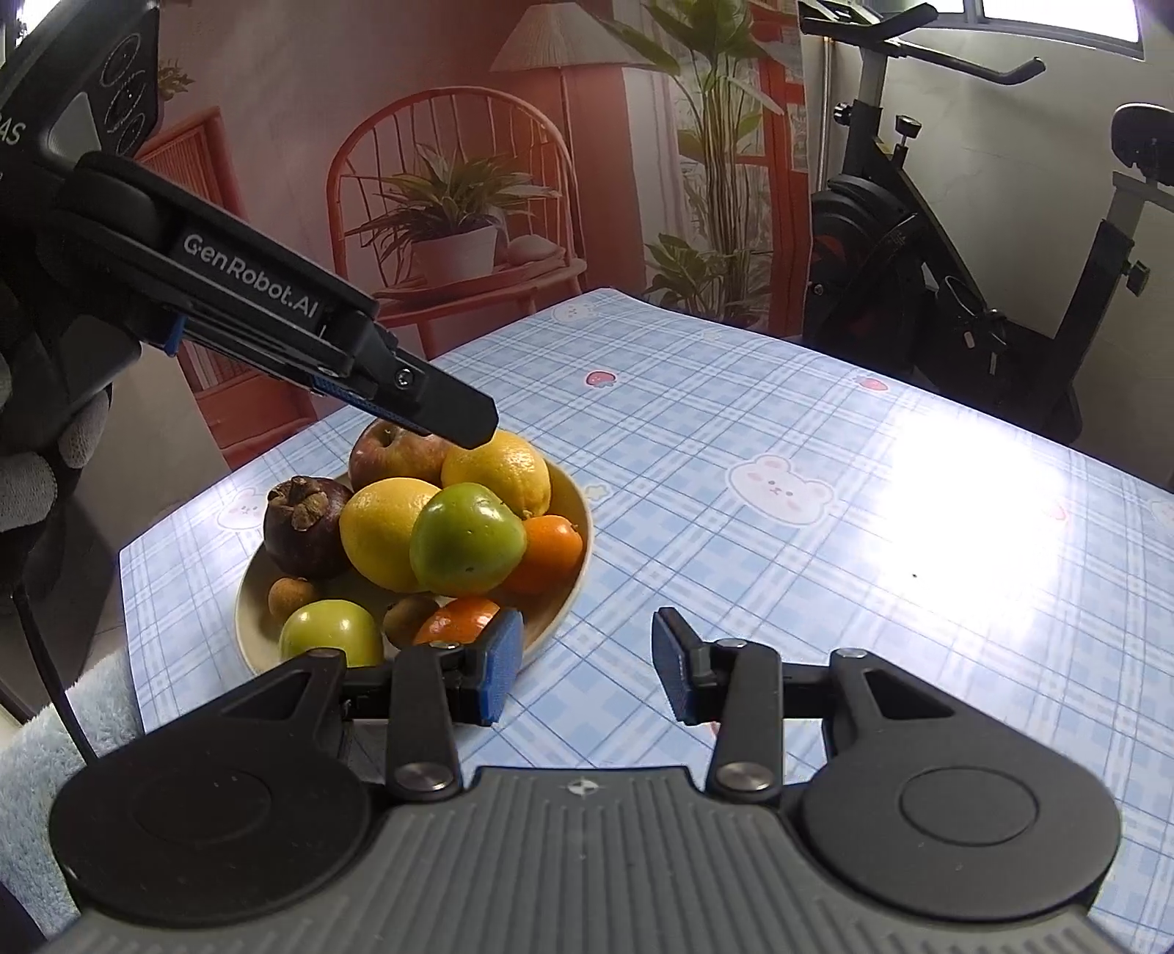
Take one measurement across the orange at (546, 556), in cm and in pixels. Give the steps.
Real size ≈ 3.8 cm
Edge pixels: (533, 596), (560, 517)
Size in the image = √((560 − 533)² + (596 − 517)²) = 83 px
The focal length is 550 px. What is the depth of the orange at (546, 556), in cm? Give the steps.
Distance from the camera = focal length × real size / size in the image = 550 × 3.8 / 83 = 25.2 cm
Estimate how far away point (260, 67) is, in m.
0.529
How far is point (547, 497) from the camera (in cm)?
27.6
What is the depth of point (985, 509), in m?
0.260
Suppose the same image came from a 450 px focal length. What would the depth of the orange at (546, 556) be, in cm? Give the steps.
Distance from the camera = focal length × real size / size in the image = 450 × 3.8 / 83 = 20.6 cm
